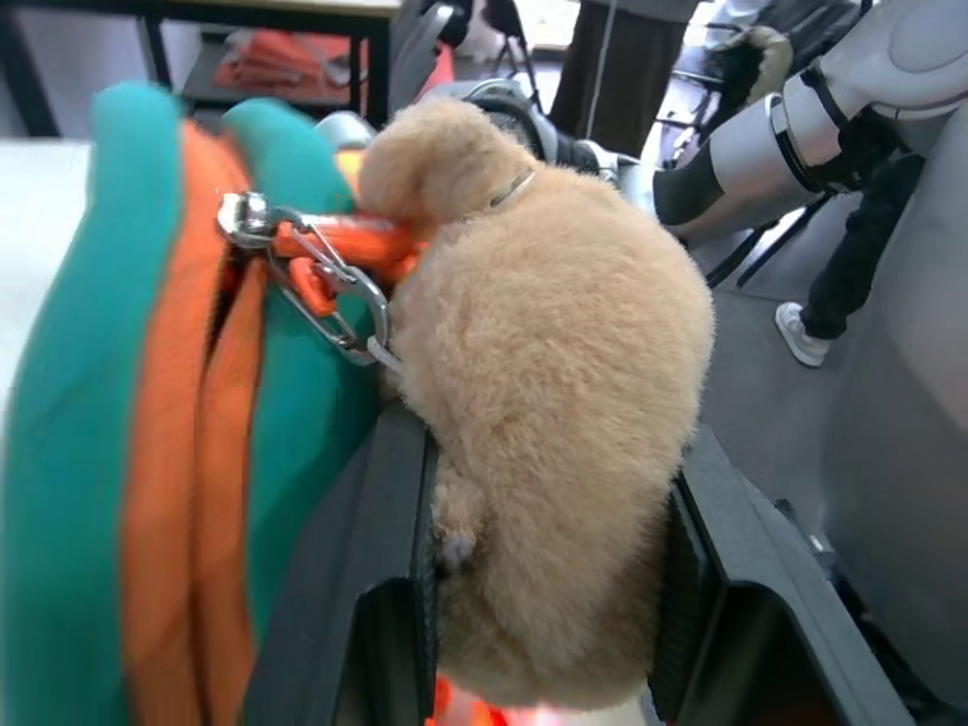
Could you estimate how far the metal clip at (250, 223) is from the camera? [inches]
3.7 inches, roughly.
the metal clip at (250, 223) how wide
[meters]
About 0.010 meters across.
